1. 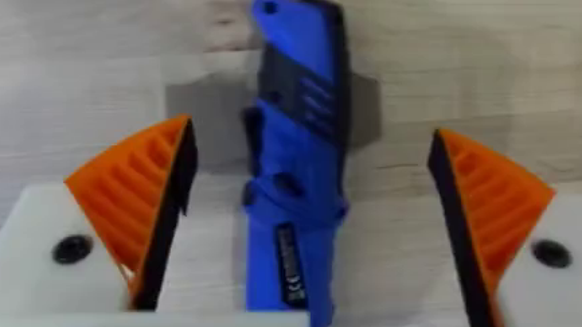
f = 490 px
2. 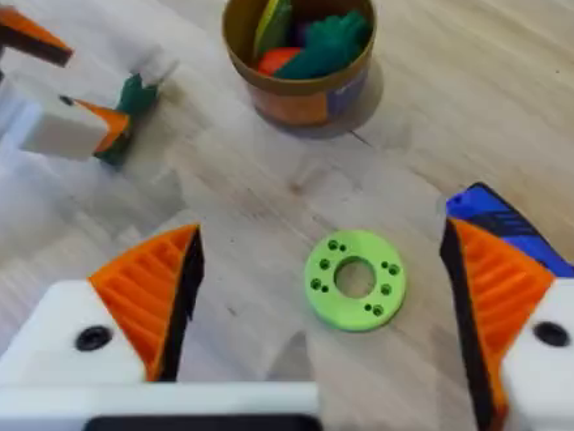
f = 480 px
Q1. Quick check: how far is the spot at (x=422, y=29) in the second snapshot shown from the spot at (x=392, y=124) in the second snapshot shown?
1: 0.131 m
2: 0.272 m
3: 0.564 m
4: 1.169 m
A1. 1

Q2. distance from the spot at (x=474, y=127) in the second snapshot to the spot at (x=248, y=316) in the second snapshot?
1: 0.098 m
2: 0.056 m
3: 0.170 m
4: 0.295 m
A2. 4

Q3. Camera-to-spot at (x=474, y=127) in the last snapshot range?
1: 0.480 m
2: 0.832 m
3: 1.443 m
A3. 1

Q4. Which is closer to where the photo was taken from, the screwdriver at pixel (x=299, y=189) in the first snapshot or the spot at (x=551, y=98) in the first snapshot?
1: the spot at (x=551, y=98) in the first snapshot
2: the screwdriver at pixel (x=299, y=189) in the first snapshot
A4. 2

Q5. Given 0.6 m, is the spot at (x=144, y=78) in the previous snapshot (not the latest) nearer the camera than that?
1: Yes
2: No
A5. 1

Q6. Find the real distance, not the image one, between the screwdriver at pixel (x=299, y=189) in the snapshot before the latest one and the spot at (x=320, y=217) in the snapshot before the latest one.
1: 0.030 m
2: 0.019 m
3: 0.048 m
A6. 2

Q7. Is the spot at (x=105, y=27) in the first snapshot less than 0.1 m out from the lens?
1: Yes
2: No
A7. 2

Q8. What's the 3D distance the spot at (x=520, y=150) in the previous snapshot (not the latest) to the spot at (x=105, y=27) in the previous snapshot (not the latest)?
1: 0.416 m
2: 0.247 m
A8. 2

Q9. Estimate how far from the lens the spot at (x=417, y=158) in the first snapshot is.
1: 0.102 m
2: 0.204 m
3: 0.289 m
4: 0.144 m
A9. 3

